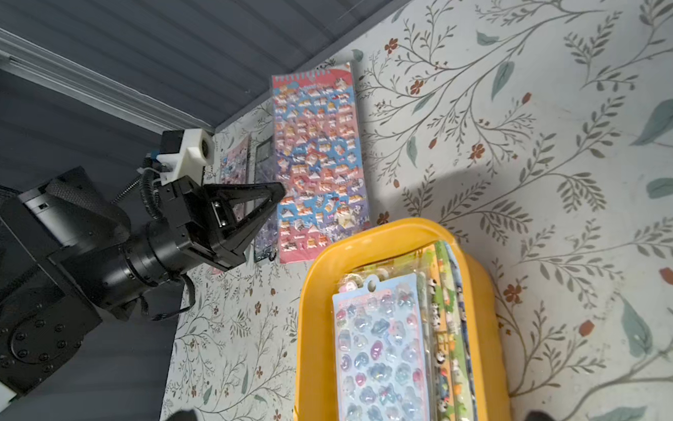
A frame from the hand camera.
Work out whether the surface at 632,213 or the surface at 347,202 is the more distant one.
surface at 347,202
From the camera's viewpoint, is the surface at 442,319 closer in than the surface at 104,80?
yes
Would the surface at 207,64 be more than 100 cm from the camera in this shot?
no
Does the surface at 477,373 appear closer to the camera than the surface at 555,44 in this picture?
yes
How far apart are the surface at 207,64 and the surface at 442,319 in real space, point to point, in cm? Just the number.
56.9
